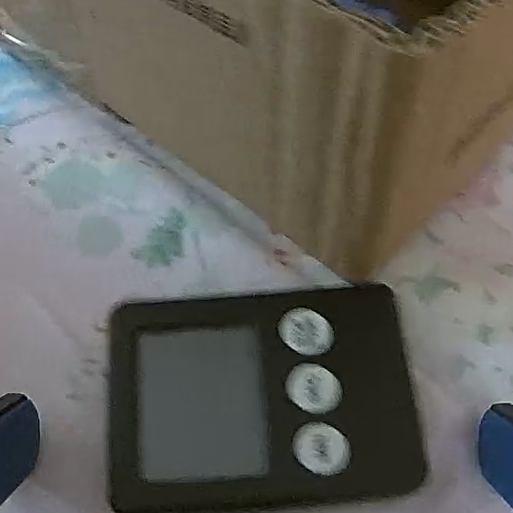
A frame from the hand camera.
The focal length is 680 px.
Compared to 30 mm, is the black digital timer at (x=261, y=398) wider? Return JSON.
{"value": true}
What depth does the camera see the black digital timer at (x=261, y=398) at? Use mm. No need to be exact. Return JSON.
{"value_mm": 146}
